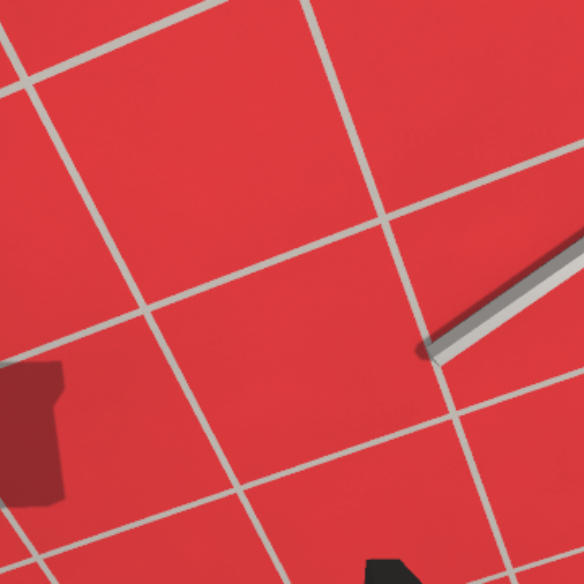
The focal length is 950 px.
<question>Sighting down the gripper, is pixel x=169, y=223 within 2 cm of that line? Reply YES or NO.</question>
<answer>YES.</answer>
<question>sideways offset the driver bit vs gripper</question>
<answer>My estimate is 6.6 cm right.</answer>
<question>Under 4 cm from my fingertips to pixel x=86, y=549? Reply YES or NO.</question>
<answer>NO.</answer>
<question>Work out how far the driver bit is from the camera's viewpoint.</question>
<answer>It's roughly 16.9 cm from the lens.</answer>
